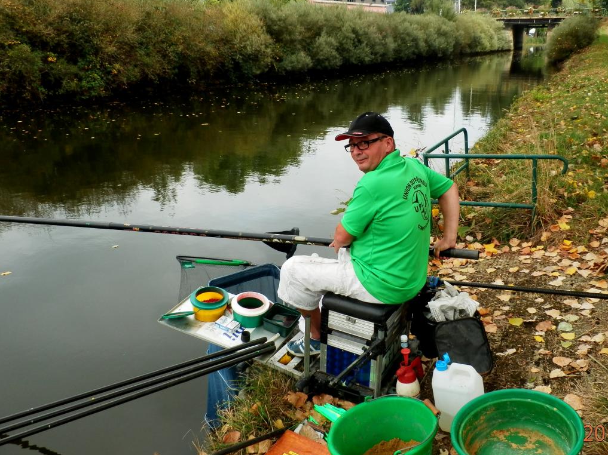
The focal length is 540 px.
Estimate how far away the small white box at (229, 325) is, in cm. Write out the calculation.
Endpoints: (214, 323), (239, 323)
Physical size ≈ 17.9 cm
Size in the image = 239 − 214 = 25 px
Depth = focal length × physical size / size in the image = 540 × 17.9 / 25 = 386.6 cm
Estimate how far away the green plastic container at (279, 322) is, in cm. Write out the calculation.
Endpoints: (265, 312), (296, 326)
Physical size ≈ 25.0 cm
Size in the image = √((296 − 265)² + (326 − 312)²) = 34 px
Depth = focal length × physical size / size in the image = 540 × 25.0 / 34 = 397.1 cm
